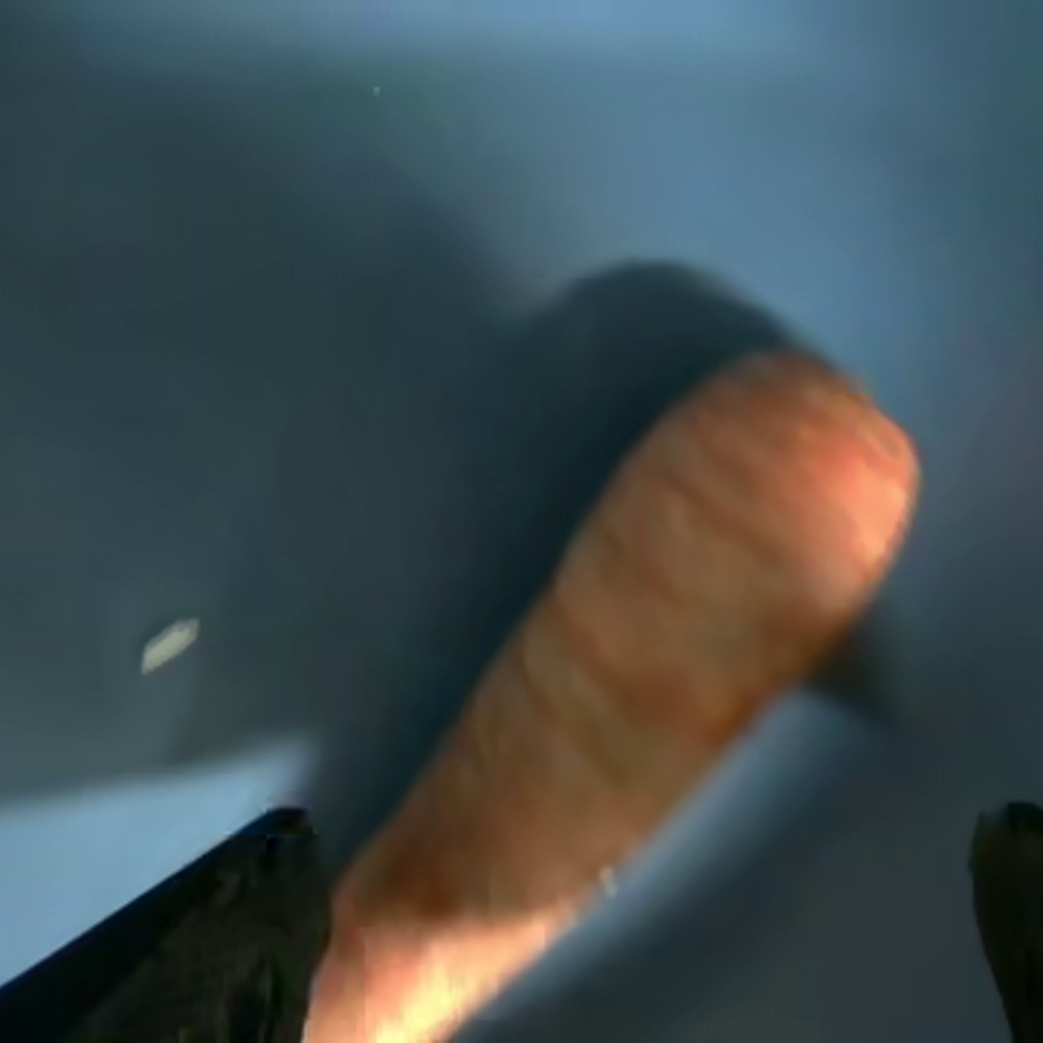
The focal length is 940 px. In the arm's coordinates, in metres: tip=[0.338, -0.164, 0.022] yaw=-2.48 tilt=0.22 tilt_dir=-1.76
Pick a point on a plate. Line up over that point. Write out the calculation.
Plate: pixel (149, 349)
Spot straight below the gripper: (632, 845)
Offset right in the image ≈ -0.047 m
Offset up in the image ≈ 0.048 m
Image right, in the arm's axes = (cos(yaw), sin(yaw)) = (cos(-2.48), sin(-2.48)) = (-0.789, -0.614)
Image up, in the arm's axes = (-sin(yaw), cos(yaw)) = (0.614, -0.789)
Move = offset right × image right + offset up × image up = -0.047 × (-0.789, -0.614) + 0.048 × (0.614, -0.789) = (0.067, -0.009) m
Goal = tip + move = (0.338, -0.164) + (0.067, -0.009) = (0.405, -0.173) m
Distance to move = √(0.067² + (-0.009)²) = 0.068 m
Lined up already (within 0.02 m)? 0.068 ≥ 0.02, so no
